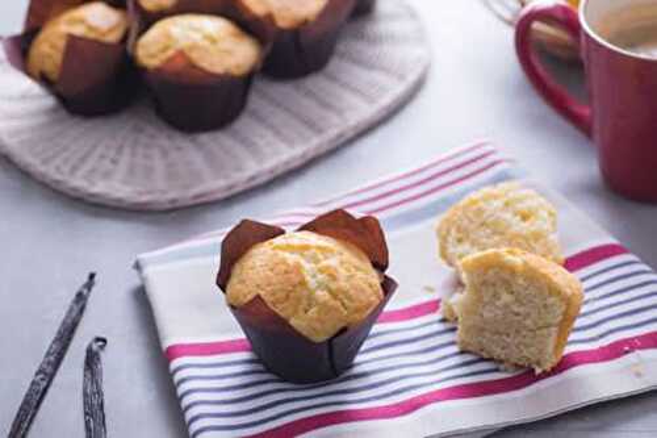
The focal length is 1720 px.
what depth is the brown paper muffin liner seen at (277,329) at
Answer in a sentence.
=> In this image, the depth of the brown paper muffin liner seen at (277,329) is roughly 28.9 inches.
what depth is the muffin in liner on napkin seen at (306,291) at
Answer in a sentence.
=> In this image, the depth of the muffin in liner on napkin seen at (306,291) is roughly 29.1 inches.
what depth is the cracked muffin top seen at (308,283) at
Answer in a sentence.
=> In this image, the depth of the cracked muffin top seen at (308,283) is roughly 29.1 inches.
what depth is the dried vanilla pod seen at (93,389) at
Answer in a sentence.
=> In this image, the depth of the dried vanilla pod seen at (93,389) is roughly 30.5 inches.
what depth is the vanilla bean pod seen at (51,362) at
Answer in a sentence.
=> In this image, the depth of the vanilla bean pod seen at (51,362) is roughly 31.0 inches.
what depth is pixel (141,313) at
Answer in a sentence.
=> In this image, the depth of pixel (141,313) is roughly 32.2 inches.
